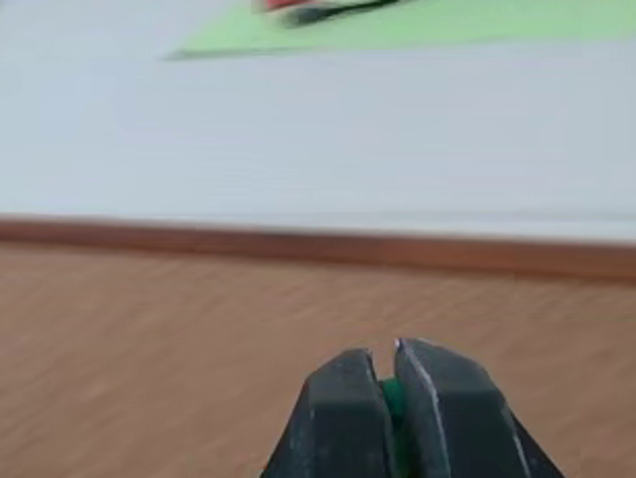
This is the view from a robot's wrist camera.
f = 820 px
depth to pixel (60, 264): 31 cm
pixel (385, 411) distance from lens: 8 cm
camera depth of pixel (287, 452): 7 cm
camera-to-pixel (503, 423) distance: 8 cm
